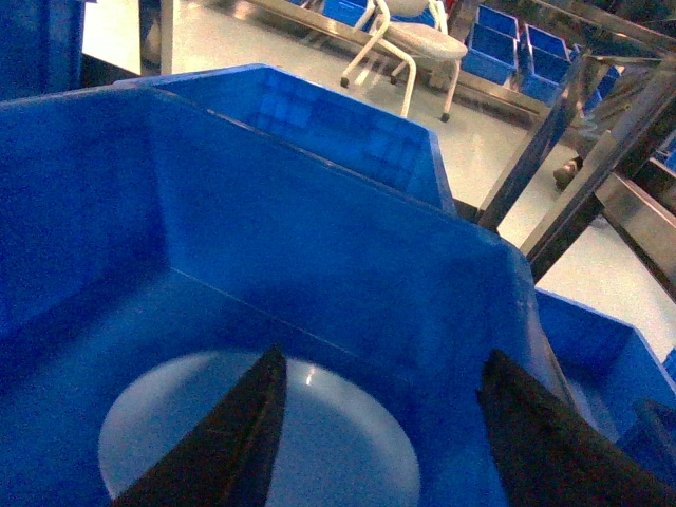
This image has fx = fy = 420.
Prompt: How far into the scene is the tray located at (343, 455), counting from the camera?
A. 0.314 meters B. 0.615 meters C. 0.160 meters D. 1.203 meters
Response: A.

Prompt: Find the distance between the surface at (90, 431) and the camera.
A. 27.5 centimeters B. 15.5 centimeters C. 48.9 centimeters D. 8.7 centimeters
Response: A.

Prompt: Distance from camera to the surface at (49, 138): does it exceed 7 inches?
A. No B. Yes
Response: B.

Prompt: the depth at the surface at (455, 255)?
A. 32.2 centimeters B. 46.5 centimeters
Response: A.

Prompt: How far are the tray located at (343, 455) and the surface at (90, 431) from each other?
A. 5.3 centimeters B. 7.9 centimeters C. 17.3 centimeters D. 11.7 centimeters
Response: C.

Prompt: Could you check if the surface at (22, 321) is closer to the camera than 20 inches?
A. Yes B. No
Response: A.

